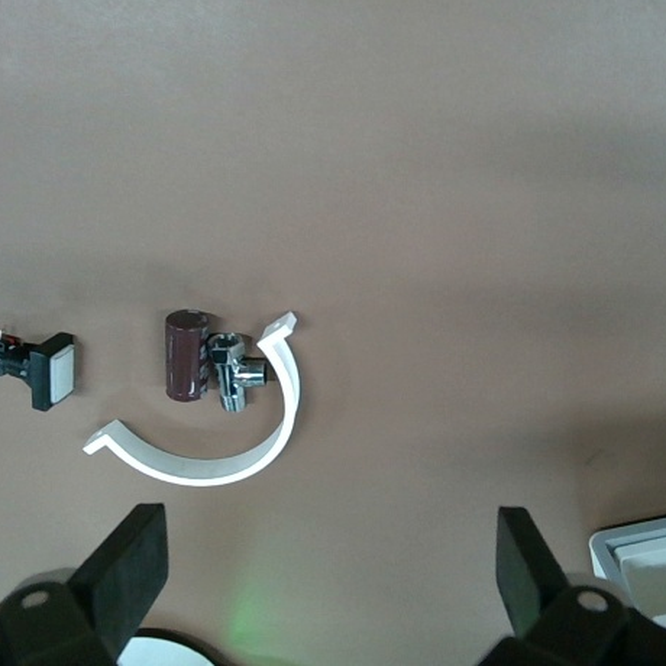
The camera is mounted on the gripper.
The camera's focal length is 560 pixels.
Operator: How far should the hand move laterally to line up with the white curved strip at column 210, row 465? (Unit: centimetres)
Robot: 11.7 centimetres left
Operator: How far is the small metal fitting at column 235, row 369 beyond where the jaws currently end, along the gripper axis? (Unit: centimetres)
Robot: 24.1 centimetres
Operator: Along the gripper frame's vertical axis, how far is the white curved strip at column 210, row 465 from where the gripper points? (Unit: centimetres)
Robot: 7.7 centimetres down
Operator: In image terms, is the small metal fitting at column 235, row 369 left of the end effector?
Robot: Yep
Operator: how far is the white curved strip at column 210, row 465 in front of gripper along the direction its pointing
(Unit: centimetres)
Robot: 28.4 centimetres
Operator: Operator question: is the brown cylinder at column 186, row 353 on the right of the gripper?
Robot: Nope
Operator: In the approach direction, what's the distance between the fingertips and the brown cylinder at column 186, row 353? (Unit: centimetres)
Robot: 22.9 centimetres
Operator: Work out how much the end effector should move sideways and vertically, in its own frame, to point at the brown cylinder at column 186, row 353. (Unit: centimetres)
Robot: 11.6 centimetres left, then 2.2 centimetres up
